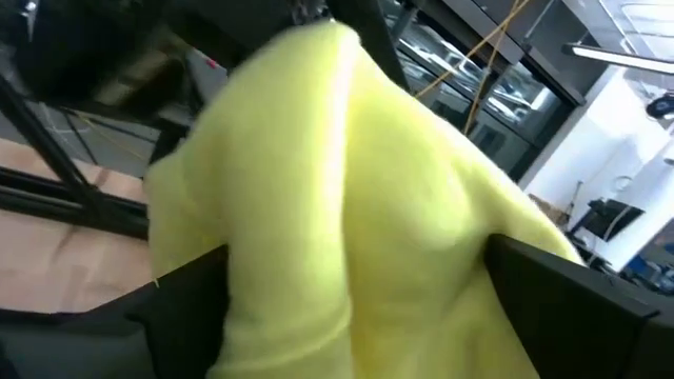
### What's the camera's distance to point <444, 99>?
approx. 4.12 m

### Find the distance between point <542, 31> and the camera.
approx. 4.07 m

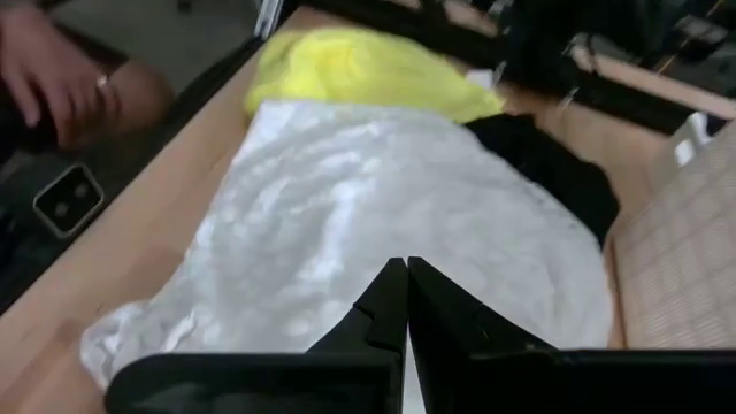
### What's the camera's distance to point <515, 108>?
approx. 0.51 m

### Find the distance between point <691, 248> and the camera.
approx. 0.29 m

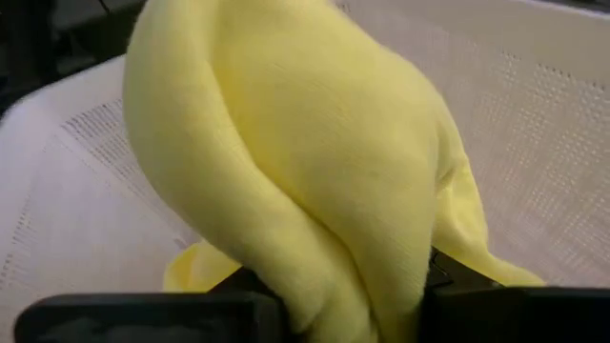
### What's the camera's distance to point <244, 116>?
approx. 0.06 m

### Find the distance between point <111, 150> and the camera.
approx. 0.27 m

